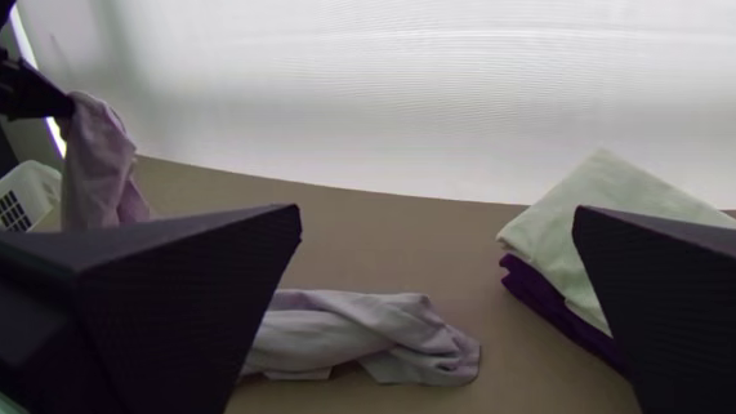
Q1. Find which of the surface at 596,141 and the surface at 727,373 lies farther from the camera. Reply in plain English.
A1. The surface at 596,141 is the more distant one.

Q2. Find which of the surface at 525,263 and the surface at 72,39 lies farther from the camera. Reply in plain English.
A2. The surface at 72,39 is the more distant one.

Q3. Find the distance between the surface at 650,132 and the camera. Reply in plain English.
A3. Somewhere near 19.8 inches.

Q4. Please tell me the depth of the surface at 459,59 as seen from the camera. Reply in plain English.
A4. That's 21.1 inches.

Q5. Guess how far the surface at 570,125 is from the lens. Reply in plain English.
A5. About 21.3 inches.

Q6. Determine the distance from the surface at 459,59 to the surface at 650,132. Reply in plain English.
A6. Estimated: 11.1 inches.

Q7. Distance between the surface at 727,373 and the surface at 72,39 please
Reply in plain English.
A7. Close to 44.4 inches.

